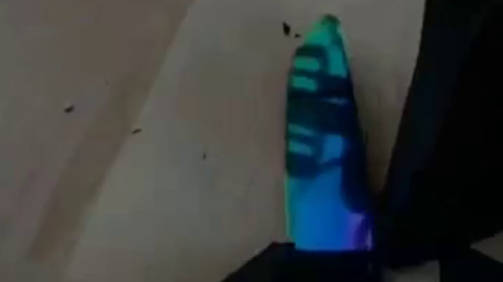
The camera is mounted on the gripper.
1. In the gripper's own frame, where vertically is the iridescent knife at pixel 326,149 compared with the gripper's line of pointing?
Up 0.03 m.
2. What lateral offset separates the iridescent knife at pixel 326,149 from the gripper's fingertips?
Left 0.01 m.
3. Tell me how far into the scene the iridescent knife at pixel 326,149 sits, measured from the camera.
About 0.10 m.
